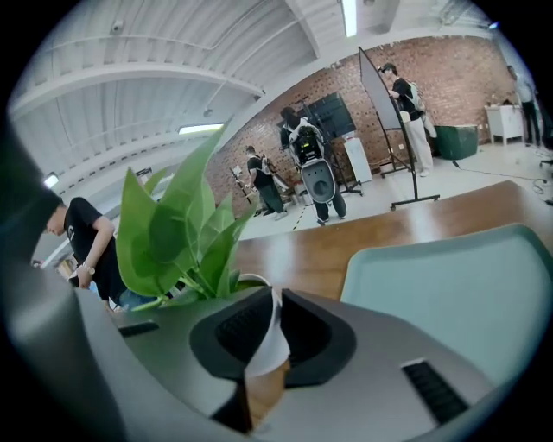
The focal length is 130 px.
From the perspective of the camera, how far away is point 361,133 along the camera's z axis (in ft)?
6.71

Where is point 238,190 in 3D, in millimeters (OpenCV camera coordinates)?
(-1246, -978, 4243)

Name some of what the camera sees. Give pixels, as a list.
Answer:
- pot (270, 344)
- tray (448, 293)

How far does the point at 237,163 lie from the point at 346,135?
3.06 metres

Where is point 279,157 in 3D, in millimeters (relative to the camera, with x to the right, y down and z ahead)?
(90, -1559, 3100)

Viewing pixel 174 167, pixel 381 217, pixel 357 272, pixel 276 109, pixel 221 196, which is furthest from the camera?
pixel 221 196

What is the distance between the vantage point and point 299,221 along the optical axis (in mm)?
2265

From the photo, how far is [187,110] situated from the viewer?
6.049 feet

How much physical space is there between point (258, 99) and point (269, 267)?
12.304 feet

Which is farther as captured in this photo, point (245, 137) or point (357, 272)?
point (245, 137)

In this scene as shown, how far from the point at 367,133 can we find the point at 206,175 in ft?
17.14

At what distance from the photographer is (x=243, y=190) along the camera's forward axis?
411.1 cm

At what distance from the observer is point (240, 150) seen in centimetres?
346.3

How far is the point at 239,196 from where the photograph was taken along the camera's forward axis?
14.411ft

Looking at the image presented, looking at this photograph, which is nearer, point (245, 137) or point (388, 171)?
point (388, 171)

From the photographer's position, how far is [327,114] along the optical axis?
1.66 meters

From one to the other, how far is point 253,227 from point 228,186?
212.4cm

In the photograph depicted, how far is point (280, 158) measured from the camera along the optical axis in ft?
10.18
